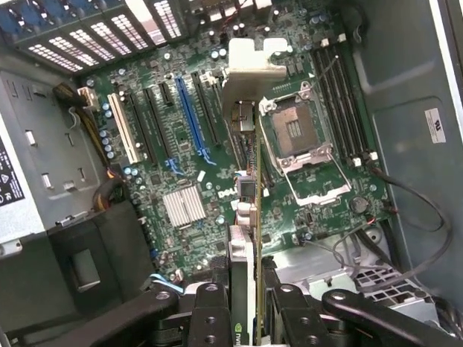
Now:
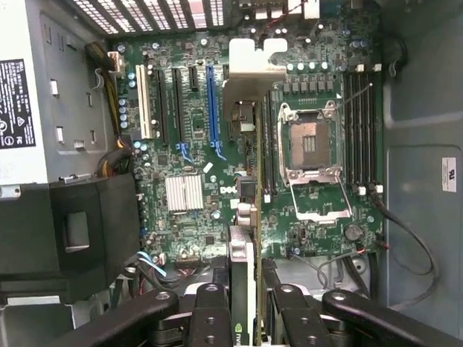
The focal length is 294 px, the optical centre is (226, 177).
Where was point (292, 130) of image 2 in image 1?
[273, 120]
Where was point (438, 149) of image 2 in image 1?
[419, 103]
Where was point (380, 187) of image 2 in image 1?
[374, 154]
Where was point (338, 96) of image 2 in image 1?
[310, 75]
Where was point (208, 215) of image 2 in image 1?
[212, 222]
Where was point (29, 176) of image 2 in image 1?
[26, 228]
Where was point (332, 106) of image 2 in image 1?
[307, 87]
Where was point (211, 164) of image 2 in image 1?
[203, 172]
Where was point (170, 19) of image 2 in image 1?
[128, 43]
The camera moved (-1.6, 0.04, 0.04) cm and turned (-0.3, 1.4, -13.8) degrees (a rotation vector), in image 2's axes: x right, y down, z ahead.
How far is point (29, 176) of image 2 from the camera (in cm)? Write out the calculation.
Match in image 1: (26, 228)
Lens distortion: small
Without the rotation = (26, 228) rotated by (0.3, -1.4, 13.8) degrees = (9, 176)
Shift in x = 9 − 29 = -20 px
Pixels from centre = 9 − 226 = -217 px
Depth = (focal length × move right − pixels from centre × move ahead) / shift = (294 × (-1.6) − (-217) × 0.04) / (-20) = (-470.4 − (-8.68)) / (-20) = -461.72 / (-20) = 23.1 cm
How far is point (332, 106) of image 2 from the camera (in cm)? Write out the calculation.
Match in image 1: (307, 87)
Lens distortion: small
Without the rotation = (307, 87) rotated by (0.3, -1.4, 13.8) degrees = (319, 107)
Shift in x = 319 − 332 = -13 px
Pixels from centre = 319 − 226 = 93 px
Depth = (focal length × move right − pixels from centre × move ahead) / shift = (294 × (-1.6) − 93 × 0.04) / (-13) = (-470.4 − 3.72) / (-13) = -474.12 / (-13) = 36.5 cm
